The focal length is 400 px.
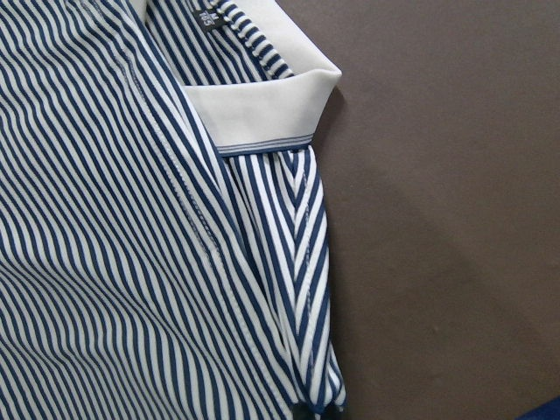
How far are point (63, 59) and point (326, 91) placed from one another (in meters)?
0.162

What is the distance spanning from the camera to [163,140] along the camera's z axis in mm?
218

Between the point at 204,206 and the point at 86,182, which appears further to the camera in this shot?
the point at 86,182

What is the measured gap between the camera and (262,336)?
0.198m

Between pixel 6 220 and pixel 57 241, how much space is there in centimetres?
4.1

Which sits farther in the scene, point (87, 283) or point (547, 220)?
point (87, 283)

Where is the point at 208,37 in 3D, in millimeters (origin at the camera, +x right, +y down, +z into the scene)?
(-42, -99, 234)

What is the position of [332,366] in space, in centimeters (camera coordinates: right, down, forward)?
(2.4, 7.4, 18.9)

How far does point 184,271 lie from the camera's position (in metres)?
0.216

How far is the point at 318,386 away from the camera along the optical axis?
177 millimetres

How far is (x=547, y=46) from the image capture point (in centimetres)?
20.9

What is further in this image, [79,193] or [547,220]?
[79,193]

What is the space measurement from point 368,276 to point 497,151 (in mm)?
93

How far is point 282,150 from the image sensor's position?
217mm

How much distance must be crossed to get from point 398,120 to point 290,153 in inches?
2.43

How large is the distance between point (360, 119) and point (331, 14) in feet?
0.207

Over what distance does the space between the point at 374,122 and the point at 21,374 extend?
0.872 ft

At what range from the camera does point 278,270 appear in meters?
0.197

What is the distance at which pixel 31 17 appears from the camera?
9.93 inches

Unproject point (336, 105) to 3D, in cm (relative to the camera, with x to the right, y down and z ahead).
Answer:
(3.1, -5.8, 22.6)

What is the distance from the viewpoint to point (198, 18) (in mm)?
235
